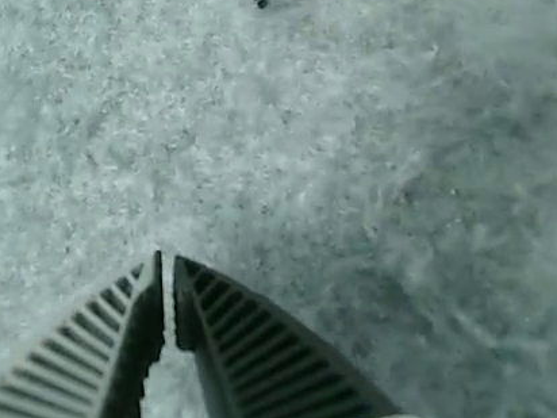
How far off is the spot at pixel <503, 311> from whoever took this picture? Round it. Don't use digits.
fifteen centimetres
Need depth of the spot at pixel <495, 49> from the camera. Round it. Don't use digits.
seventeen centimetres
Which is nearer to the camera, would you say: the spot at pixel <100, 321> or the spot at pixel <340, 138>?
the spot at pixel <100, 321>
Let me know the depth of the spot at pixel <242, 56>. Round it. Don't use digits.
seventeen centimetres
So how far away from us is the spot at pixel <377, 4> in this picture? Round it. Don't use digits.
seventeen centimetres
Please report the distance between the lens and the spot at pixel <216, 295>. Round it. Don't use digits.
twelve centimetres
Distance from the spot at pixel <495, 49> to the spot at pixel <242, 56>? Round it. Don't use digits.
seven centimetres
